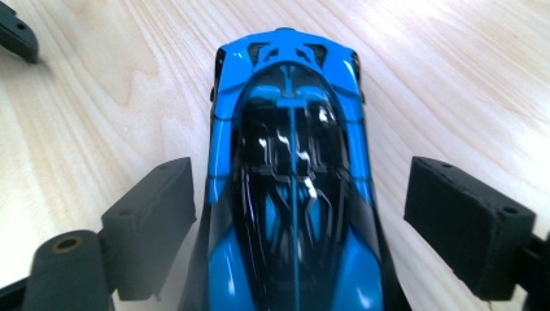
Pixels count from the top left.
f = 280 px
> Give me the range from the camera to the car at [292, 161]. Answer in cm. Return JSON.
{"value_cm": 8.0}
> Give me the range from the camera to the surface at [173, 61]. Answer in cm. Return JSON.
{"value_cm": 16.0}
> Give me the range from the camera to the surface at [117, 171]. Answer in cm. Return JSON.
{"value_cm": 13.1}
